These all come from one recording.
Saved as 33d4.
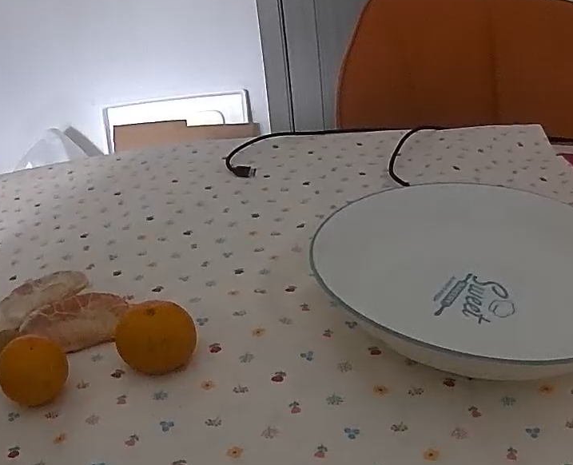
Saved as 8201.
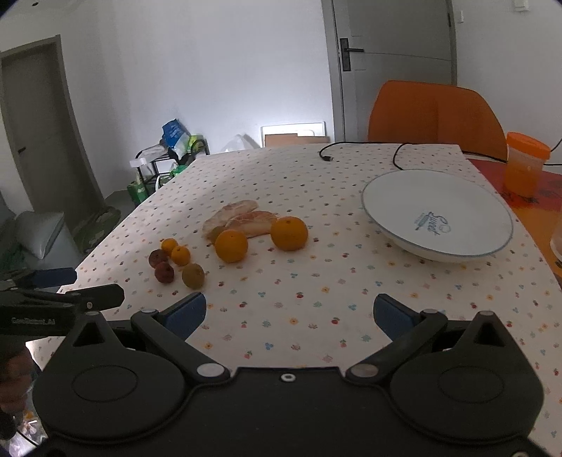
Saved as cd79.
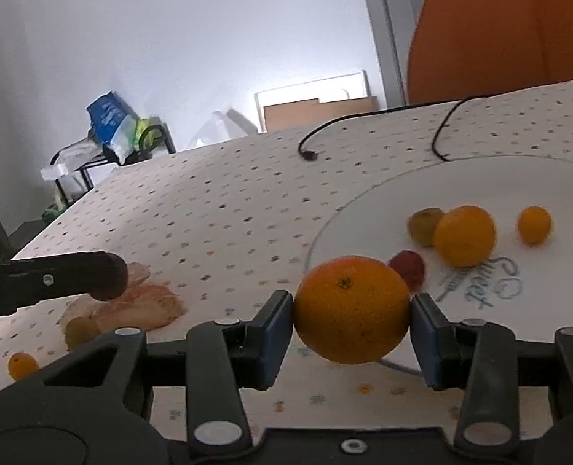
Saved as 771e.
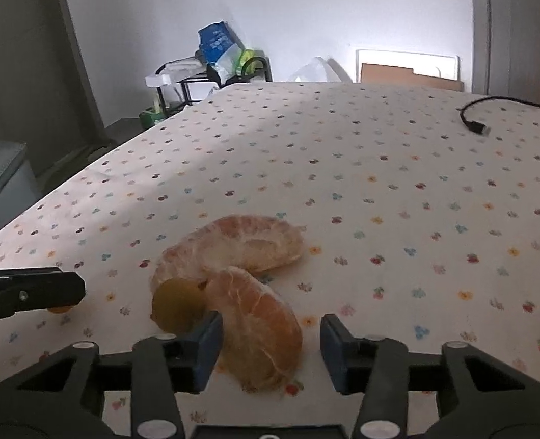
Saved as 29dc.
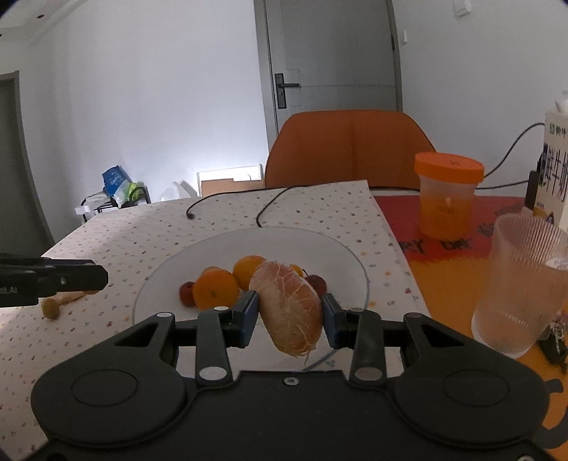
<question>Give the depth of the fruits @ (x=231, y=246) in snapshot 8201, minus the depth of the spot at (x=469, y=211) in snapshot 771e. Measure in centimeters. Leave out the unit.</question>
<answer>6.4</answer>
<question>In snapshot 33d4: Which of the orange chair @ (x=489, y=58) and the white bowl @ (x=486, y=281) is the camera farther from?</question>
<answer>orange chair</answer>
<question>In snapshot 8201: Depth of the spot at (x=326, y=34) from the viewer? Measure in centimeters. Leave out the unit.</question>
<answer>132.2</answer>
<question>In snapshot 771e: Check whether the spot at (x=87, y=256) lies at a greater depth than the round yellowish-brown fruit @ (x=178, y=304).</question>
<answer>yes</answer>
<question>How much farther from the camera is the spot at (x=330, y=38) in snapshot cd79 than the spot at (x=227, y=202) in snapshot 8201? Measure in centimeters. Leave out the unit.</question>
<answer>122.6</answer>
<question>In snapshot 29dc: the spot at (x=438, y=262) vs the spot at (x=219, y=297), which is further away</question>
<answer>spot at (x=438, y=262)</answer>
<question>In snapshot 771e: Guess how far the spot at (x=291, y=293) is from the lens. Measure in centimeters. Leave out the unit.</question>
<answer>19.7</answer>
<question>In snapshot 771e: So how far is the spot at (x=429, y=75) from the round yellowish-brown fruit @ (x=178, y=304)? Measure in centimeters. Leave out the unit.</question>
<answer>158.4</answer>
